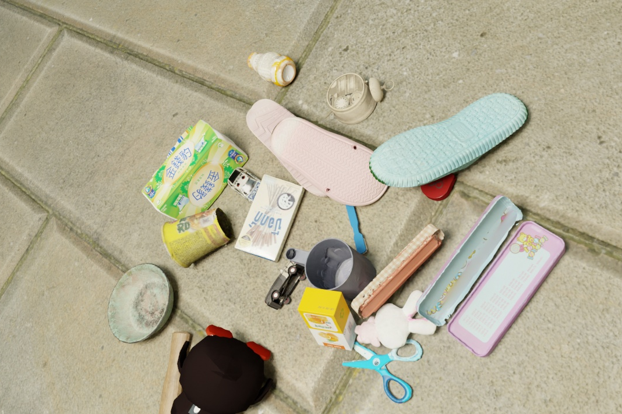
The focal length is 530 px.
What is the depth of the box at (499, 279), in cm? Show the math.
Edges: (539, 225), (456, 339)
Real size ≈ 20.8 cm
Size in the image = √((539 − 456)² + (339 − 225)²) = 141 px
Distance from the camera = focal length × real size / size in the image = 530 × 20.8 / 141 = 78.2 cm
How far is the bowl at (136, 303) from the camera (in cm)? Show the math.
Edges: (140, 264), (140, 341)
Real size ≈ 15.3 cm
Size in the image = 341 − 264 = 77 px
Distance from the camera = focal length × real size / size in the image = 530 × 15.3 / 77 = 105.3 cm
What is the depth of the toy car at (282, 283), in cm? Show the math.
Edges: (299, 264), (272, 307)
Real size ≈ 9.0 cm
Size in the image = √((299 − 272)² + (307 − 264)²) = 51 px
Distance from the camera = focal length × real size / size in the image = 530 × 9.0 / 51 = 93.5 cm
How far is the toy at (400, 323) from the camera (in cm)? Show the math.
Edges: (354, 332), (436, 326)
Real size ≈ 12.7 cm
Size in the image = √((436 − 354)² + (332 − 326)²) = 82 px
Distance from the camera = focal length × real size / size in the image = 530 × 12.7 / 82 = 82.1 cm
